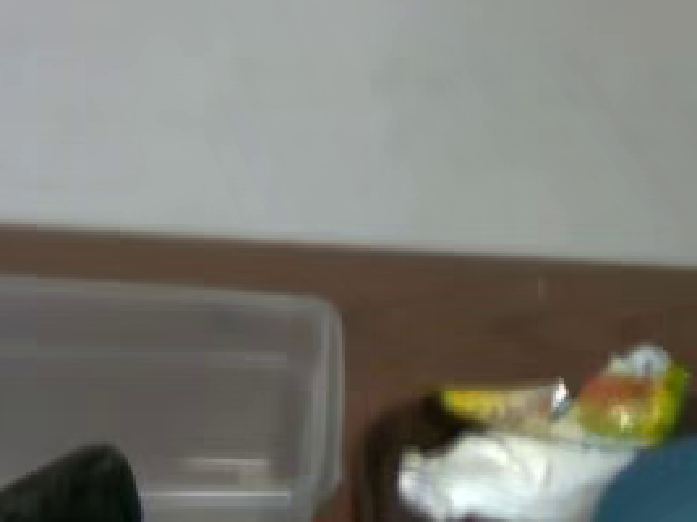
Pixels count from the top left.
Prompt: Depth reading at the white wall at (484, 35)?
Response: 0.605m

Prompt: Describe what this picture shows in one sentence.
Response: A blurry close-up shows an empty-looking clear plastic container and some shiny, colourful wrapped items on a brown surface, with a pale wall behind.

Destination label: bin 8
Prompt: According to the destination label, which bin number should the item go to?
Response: Bin 8

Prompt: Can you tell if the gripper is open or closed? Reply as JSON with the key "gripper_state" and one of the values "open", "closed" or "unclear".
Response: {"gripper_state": "open"}

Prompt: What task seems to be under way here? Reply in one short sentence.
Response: The gripper seems to be sorting or packing small wrapped items, perhaps into the clear container.

